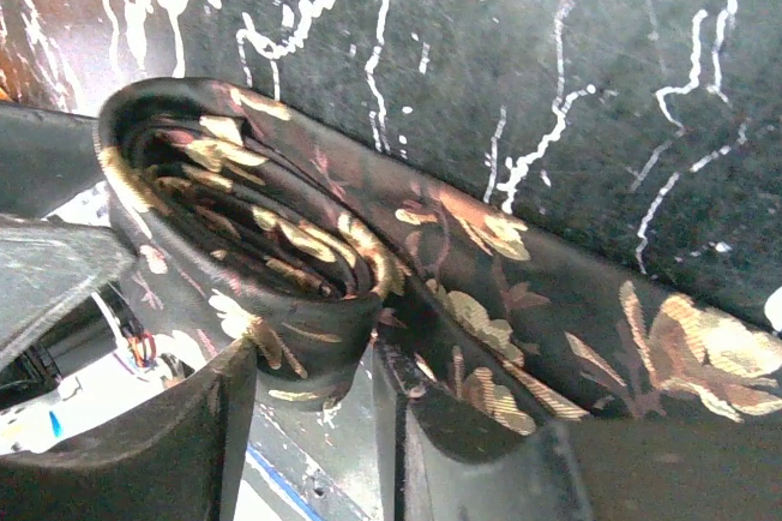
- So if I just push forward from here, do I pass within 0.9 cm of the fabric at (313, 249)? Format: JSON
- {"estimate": false}
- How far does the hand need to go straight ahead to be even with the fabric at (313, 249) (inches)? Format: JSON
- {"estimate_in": 0.8}
